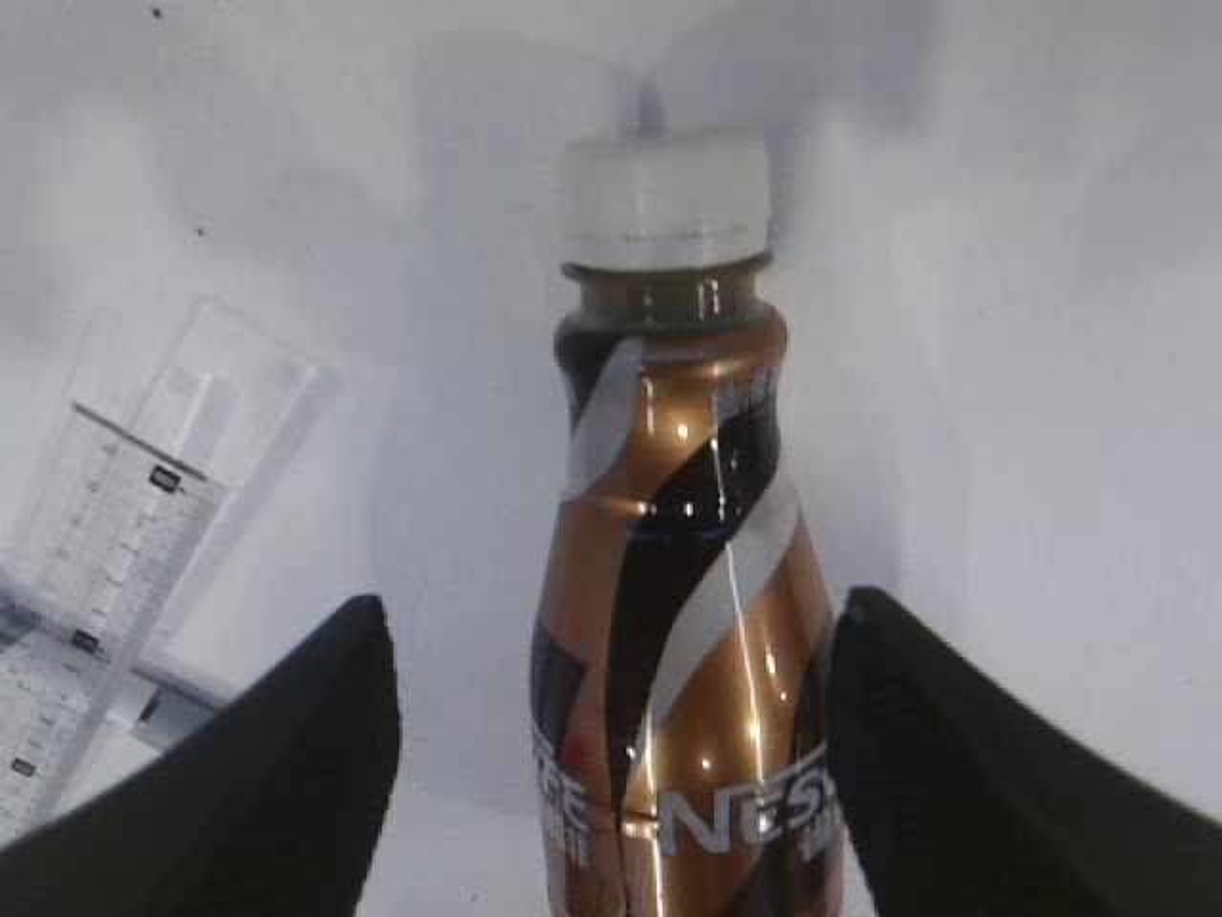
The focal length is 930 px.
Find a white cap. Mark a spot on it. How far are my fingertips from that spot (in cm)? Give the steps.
Where the fingertips would meet: pixel (605, 618), depth ≈ 12.1 cm
White cap: pixel (669, 201), depth ≈ 13.1 cm
Ahead = object depth − fingertip depth = 13.1 − 12.1 = 1.0 cm
Right of the fingertips ≈ 0.9 cm
Down from the fingertips ≈ -5.6 cm
Total distance = √(ahead² + right² + down²) = √(1.0² + 0.9² + (-5.6)²) = 5.8 cm
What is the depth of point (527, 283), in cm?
17.4
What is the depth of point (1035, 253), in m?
0.168
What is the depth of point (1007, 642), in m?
0.202
